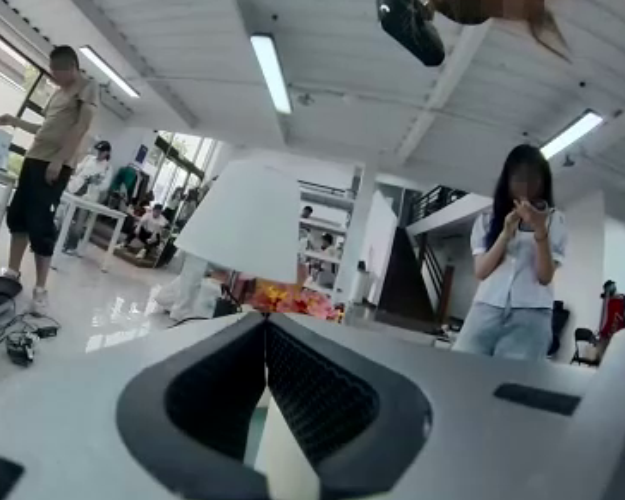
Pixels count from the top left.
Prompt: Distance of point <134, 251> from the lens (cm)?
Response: I'd say 403.3 cm.

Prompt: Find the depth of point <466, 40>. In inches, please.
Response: Depth: 60.0 in.

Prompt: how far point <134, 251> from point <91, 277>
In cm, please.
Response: Just about 181.4 cm.

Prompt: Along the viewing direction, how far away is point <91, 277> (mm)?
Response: Looks like 2376 mm.

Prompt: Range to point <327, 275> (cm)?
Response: 388.1 cm from the camera.

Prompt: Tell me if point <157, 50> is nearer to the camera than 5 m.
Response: Yes.

